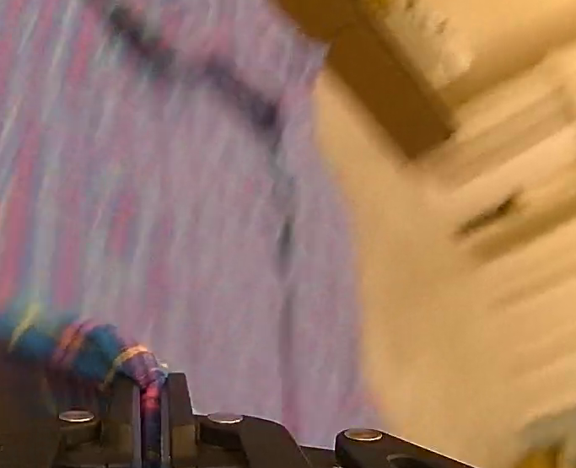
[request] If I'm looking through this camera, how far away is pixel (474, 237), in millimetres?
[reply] The depth is 2405 mm.
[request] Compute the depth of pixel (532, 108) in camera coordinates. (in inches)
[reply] Somewhere near 82.6 in.
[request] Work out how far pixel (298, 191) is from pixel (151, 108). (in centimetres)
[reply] About 15.6 cm, straight-line.
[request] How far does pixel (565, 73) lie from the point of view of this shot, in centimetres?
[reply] I'd say 204.0 cm.
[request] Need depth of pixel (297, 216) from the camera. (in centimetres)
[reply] The depth is 46.5 cm.
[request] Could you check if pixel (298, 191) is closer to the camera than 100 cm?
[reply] Yes.
